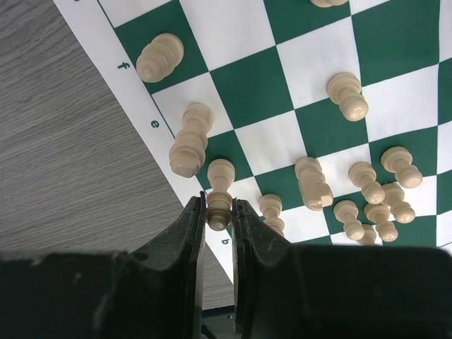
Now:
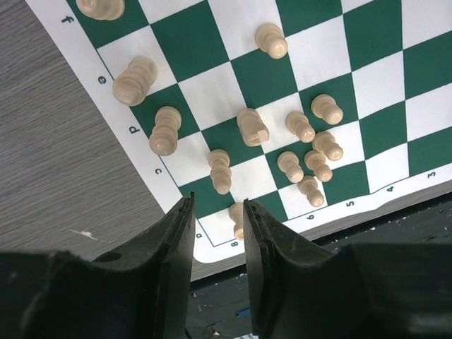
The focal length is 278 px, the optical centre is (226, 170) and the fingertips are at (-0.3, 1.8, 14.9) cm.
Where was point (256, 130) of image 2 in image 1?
[319, 194]
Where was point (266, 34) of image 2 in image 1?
[342, 88]
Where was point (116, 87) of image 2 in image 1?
[173, 159]
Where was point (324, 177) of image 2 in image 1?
[387, 237]
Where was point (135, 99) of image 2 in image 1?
[193, 172]
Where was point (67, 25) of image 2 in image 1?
[123, 71]
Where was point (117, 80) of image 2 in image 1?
[174, 148]
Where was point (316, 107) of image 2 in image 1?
[388, 162]
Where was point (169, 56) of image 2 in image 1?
[228, 103]
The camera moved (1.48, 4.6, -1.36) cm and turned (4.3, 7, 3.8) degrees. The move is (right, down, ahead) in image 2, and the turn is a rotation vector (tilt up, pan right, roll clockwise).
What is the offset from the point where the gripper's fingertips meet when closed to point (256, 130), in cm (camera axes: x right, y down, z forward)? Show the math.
Same point in image 1: (319, 194)
Lens distortion: small
Corrected for the turn = (319, 194) rotated by (-4.3, -7, -3.8) degrees = (285, 209)
Shift in y = 209 - 130 = 79 px
Pixels from centre = 209 - 170 = 39 px
Depth = (focal length * move down - pixels from centre * move ahead) / shift = (278 * 4.6 - 39 * (-1.36)) / 79 = (1278.8 - (-53.04)) / 79 = 1331.84 / 79 = 16.9 cm
Right of the camera = (x - centre x) * depth / focal length = (256 - 226) * 16.9 / 278 = 1.8 cm
Down from the camera = (y - centre y) * depth / focal length = (130 - 170) * 16.9 / 278 = -2.4 cm
Offset = (right, down, depth) - fingertips = (1.8, -2.4, 16.9) - (-0.3, 1.8, 14.9) = (2.1, -4.2, 2.0) cm
Between the fingers? no
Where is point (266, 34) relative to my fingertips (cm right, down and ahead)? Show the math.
Same point in image 1: (342, 88)
Lens distortion: small
Corrected for the turn = (342, 88) rotated by (-4.3, -7, -3.8) degrees = (297, 107)
Shift in y = 107 - 34 = 73 px
Pixels from centre = 107 - 170 = -63 px
Depth = (focal length * move down - pixels from centre * move ahead) / shift = (278 * 4.6 - (-63) * (-1.36)) / 73 = (1278.8 - 85.68) / 73 = 1193.12 / 73 = 16.3 cm
Right of the camera = (x - centre x) * depth / focal length = (266 - 226) * 16.3 / 278 = 2.3 cm
Down from the camera = (y - centre y) * depth / focal length = (34 - 170) * 16.3 / 278 = -8.0 cm
Offset = (right, down, depth) - fingertips = (2.3, -8.0, 16.3) - (-0.3, 1.8, 14.9) = (2.6, -9.8, 1.4) cm
Between the fingers? no
